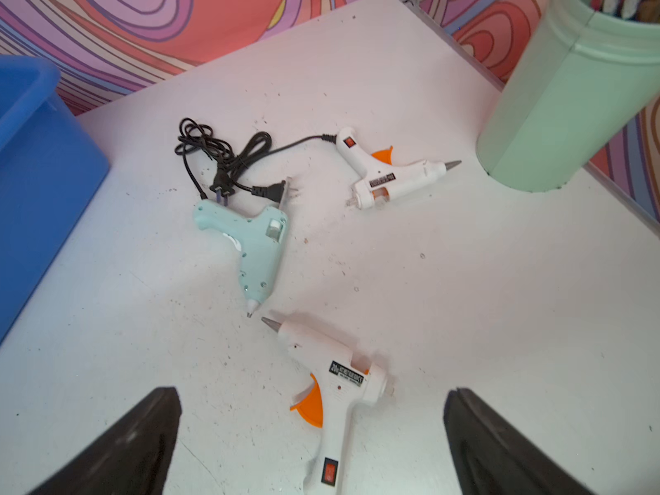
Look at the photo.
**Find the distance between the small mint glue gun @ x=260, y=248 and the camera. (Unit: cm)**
29.5 cm

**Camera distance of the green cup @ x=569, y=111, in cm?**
23.7 cm

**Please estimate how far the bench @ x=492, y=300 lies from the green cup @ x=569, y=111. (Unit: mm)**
162 mm

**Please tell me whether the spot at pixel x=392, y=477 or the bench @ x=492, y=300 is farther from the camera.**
the bench @ x=492, y=300

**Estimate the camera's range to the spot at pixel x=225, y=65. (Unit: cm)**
47.0 cm

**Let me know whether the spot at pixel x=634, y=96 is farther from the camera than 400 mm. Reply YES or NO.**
NO

